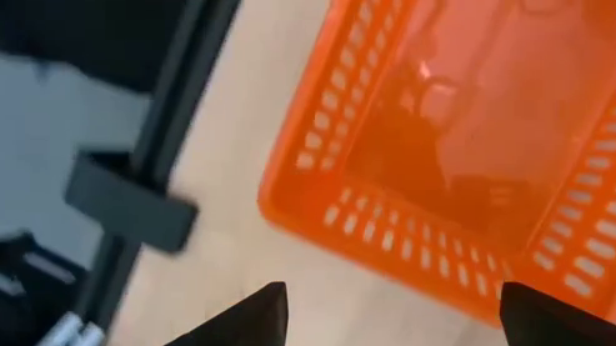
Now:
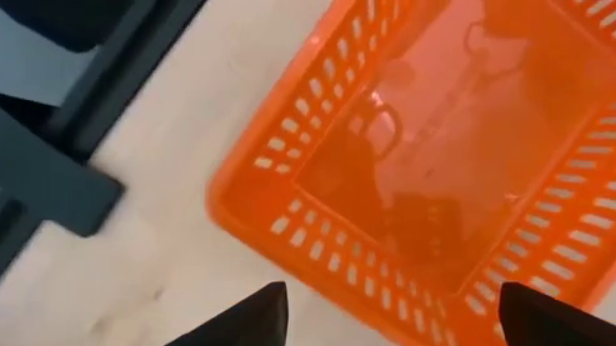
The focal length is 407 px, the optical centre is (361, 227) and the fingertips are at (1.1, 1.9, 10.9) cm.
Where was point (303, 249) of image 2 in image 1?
[356, 234]
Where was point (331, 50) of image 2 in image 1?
[346, 40]
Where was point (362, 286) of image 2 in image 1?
[419, 260]
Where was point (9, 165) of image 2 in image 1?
[108, 208]
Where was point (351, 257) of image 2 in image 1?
[407, 234]
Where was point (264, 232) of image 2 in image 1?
[316, 225]
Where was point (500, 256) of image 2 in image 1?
[562, 208]
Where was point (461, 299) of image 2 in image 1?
[528, 257]
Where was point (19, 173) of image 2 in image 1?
[117, 213]
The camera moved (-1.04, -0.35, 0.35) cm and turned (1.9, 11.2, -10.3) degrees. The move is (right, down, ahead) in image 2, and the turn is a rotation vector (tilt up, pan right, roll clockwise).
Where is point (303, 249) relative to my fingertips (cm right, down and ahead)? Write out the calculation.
Same point in image 1: (356, 234)
Lens distortion: small
Without the rotation = (356, 234) rotated by (-1.9, -11.2, 10.3) degrees = (273, 239)
Shift in x = 273 - 303 = -30 px
Pixels from centre = 273 - 361 = -88 px
Depth = (focal length * move right - pixels from centre * move ahead) / shift = (407 * (-1.04) - (-88) * 0.35) / (-30) = (-423.28 - (-30.8)) / (-30) = -392.48 / (-30) = 13.1 cm
Right of the camera = (x - centre x) * depth / focal length = (303 - 361) * 13.1 / 407 = -1.9 cm
Down from the camera = (y - centre y) * depth / focal length = (249 - 227) * 13.1 / 407 = 0.7 cm
Offset = (right, down, depth) - fingertips = (-1.9, 0.7, 13.1) - (1.1, 1.9, 10.9) = (-3.0, -1.2, 2.2) cm
Would the fingertips close on that exact spot? no
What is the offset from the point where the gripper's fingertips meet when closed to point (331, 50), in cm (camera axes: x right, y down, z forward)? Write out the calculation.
Same point in image 1: (346, 40)
Lens distortion: small
Without the rotation = (346, 40) rotated by (-1.9, -11.2, 10.3) degrees = (299, 46)
Shift in x = 299 - 331 = -32 px
Pixels from centre = 299 - 361 = -62 px
Depth = (focal length * move right - pixels from centre * move ahead) / shift = (407 * (-1.04) - (-62) * 0.35) / (-32) = (-423.28 - (-21.7)) / (-32) = -401.58 / (-32) = 12.5 cm
Right of the camera = (x - centre x) * depth / focal length = (331 - 361) * 12.5 / 407 = -0.9 cm
Down from the camera = (y - centre y) * depth / focal length = (50 - 227) * 12.5 / 407 = -5.4 cm
Offset = (right, down, depth) - fingertips = (-0.9, -5.4, 12.5) - (1.1, 1.9, 10.9) = (-2.0, -7.3, 1.6) cm
Would the fingertips close on that exact spot? no
